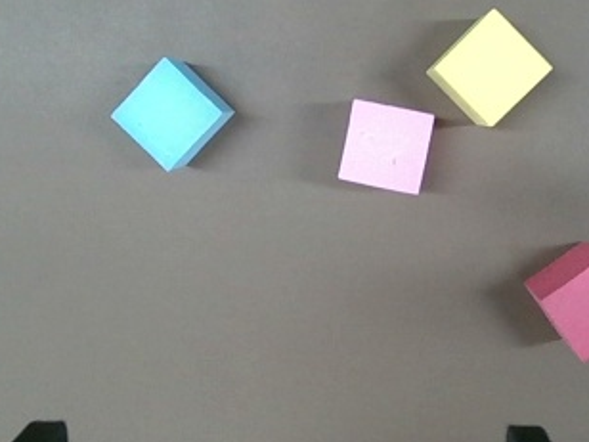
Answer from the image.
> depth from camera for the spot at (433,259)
Around 60.9 cm.
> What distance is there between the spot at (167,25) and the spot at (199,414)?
Roughly 32.7 cm in a straight line.
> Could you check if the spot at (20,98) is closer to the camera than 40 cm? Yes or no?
no
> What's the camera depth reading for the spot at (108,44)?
That's 60.3 cm.
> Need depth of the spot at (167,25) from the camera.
59.7 cm or so.
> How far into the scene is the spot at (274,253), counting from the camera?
Estimated at 62.0 cm.
